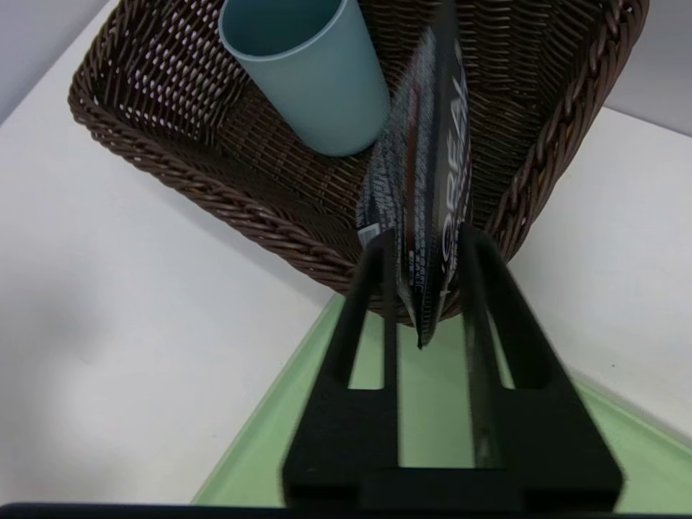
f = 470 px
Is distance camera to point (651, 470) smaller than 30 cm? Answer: yep
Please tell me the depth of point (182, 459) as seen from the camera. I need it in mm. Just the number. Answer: 302
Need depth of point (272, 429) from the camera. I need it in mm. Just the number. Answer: 286
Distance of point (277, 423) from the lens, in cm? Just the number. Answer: 28.7
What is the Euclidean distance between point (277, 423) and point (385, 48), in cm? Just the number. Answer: 26.8
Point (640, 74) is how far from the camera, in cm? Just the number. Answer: 25.8
